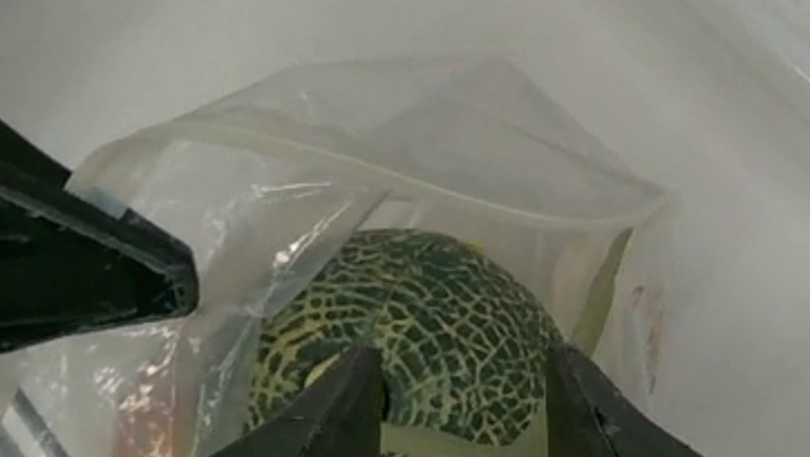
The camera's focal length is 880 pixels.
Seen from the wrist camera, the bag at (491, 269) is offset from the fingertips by 0.6 cm right.
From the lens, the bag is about 25.8 cm away.
